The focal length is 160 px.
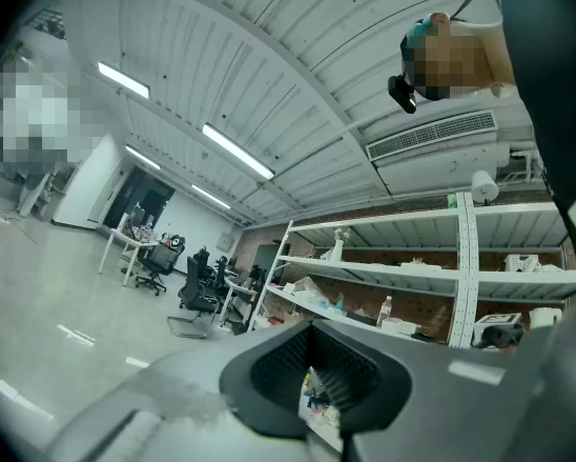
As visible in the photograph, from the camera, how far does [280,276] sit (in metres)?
2.142

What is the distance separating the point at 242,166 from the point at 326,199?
5.381 feet

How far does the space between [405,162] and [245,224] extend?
15.897 ft

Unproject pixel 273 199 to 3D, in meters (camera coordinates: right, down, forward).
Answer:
(-0.331, -0.729, 3.654)

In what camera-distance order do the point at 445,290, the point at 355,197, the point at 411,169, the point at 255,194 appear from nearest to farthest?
the point at 445,290, the point at 411,169, the point at 355,197, the point at 255,194

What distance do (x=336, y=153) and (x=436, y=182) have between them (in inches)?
48.72

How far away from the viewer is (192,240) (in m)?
4.563

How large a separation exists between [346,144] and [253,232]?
12.188 ft

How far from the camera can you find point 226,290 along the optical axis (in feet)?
10.738

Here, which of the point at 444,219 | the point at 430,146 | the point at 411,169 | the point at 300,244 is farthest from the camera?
the point at 300,244

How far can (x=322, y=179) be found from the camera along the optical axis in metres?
2.462

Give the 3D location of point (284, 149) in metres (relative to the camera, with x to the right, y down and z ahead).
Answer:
(-0.068, -1.177, 2.189)

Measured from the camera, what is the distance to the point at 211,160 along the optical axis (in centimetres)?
307.2

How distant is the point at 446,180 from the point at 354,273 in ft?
4.513

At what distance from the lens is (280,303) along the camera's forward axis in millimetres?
2468

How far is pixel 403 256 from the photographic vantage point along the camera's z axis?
1363 millimetres

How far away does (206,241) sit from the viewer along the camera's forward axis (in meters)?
4.765

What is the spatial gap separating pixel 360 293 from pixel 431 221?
3.437ft

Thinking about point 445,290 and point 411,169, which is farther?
point 411,169

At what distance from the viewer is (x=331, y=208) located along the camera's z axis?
2507mm

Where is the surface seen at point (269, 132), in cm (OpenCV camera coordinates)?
(-26.7, -133.4, 197.5)

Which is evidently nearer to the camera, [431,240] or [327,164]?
[431,240]

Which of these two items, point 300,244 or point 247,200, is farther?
point 247,200
